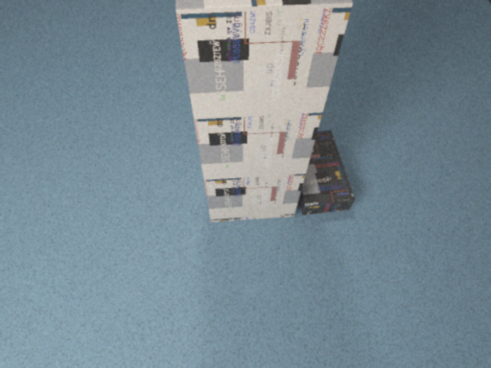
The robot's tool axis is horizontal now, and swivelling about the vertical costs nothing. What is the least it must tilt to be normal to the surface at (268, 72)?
0 deg.
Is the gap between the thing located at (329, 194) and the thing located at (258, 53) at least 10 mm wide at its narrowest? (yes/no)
No.
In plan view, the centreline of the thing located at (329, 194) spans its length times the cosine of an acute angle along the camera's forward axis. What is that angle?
9 deg.
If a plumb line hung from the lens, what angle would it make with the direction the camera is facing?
32 deg.
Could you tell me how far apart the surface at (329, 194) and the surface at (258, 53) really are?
214 mm.
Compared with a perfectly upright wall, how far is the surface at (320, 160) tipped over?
90 deg.
